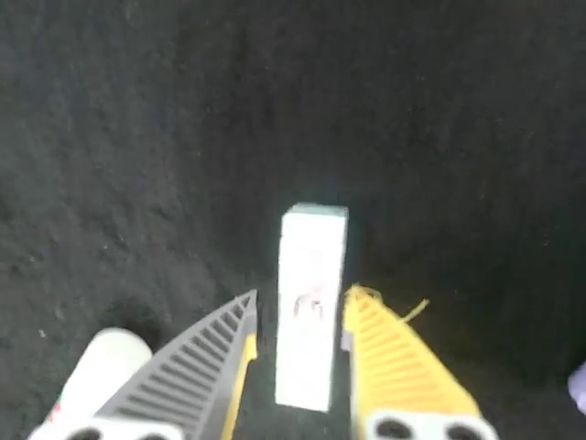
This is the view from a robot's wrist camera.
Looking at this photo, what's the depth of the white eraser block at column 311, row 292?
It's roughly 111 mm from the lens.
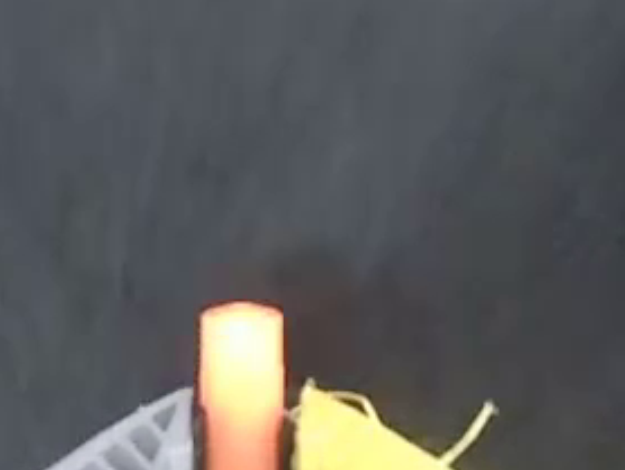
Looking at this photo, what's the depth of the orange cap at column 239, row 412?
It's roughly 119 mm from the lens.
